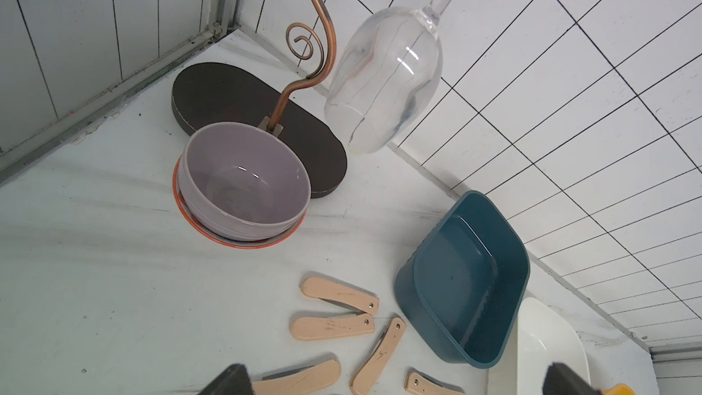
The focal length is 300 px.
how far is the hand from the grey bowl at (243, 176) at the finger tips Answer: 11.1 in
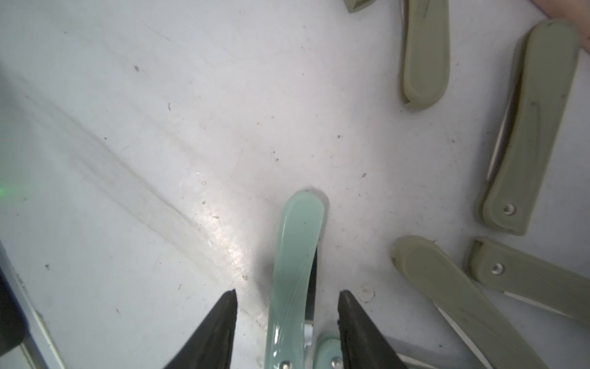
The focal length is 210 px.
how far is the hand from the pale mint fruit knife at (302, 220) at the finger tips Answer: 1.4 in
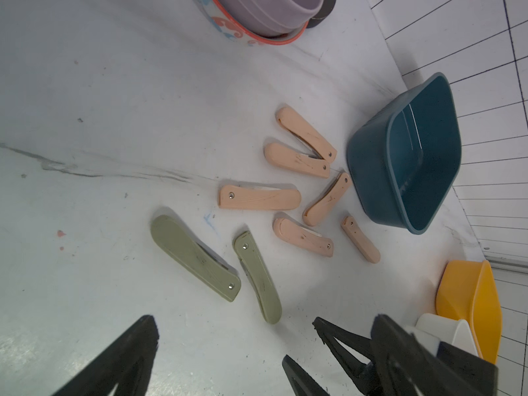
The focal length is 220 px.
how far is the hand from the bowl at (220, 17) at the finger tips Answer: 7.8 in
